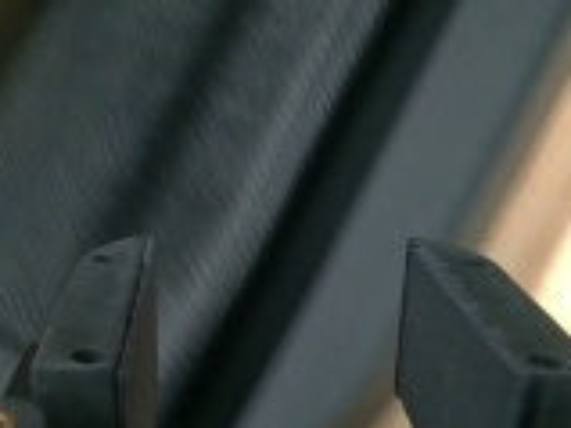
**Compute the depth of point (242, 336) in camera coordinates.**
Around 18.0 cm

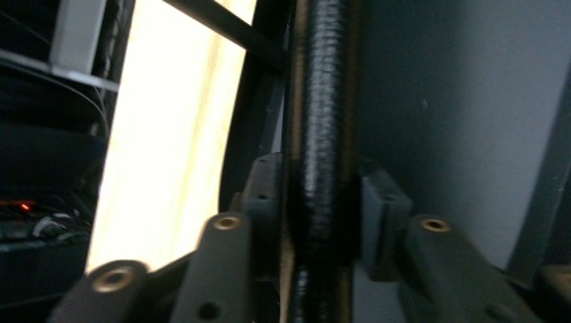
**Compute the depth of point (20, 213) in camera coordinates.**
Around 143.5 cm

